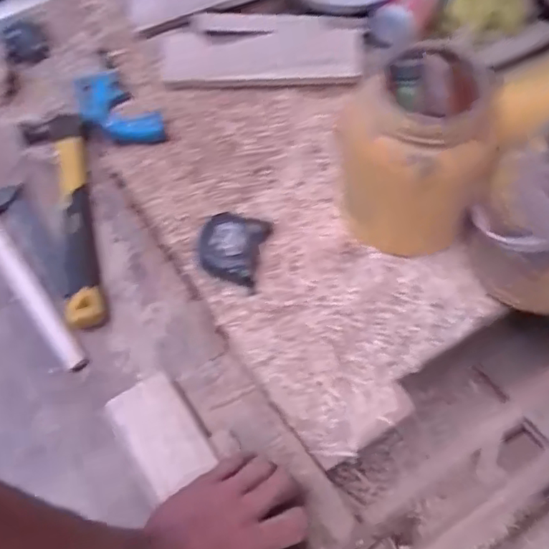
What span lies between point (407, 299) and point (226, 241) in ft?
0.75

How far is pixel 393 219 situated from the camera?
2.143 feet

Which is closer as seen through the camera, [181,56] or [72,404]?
[72,404]

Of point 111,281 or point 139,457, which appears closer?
point 139,457

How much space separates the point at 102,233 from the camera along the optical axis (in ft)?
2.25

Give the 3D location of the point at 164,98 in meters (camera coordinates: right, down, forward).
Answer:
(-0.158, -0.252, 0.794)

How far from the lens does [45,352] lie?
0.61 meters

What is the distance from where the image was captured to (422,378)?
988 millimetres

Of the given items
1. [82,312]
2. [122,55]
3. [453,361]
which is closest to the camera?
[82,312]

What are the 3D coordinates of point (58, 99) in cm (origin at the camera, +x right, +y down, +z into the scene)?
(-31.0, -25.1, 79.5)

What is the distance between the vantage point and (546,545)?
88.5 cm

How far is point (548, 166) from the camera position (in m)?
0.50

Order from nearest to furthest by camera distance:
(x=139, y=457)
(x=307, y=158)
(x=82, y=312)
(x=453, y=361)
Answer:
(x=139, y=457) → (x=82, y=312) → (x=307, y=158) → (x=453, y=361)

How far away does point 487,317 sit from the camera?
668 millimetres

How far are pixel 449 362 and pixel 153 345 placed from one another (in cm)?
58.1

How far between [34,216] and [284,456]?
16.51 inches

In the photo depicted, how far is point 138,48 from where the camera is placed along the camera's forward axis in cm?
82.8

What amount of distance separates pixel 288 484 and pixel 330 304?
0.23 metres

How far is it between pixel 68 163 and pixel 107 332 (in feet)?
0.91

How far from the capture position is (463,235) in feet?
2.11

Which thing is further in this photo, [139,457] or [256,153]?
[256,153]

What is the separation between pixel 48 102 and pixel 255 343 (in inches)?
18.50

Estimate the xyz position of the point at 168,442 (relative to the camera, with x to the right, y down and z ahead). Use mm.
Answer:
(-104, 165, 545)
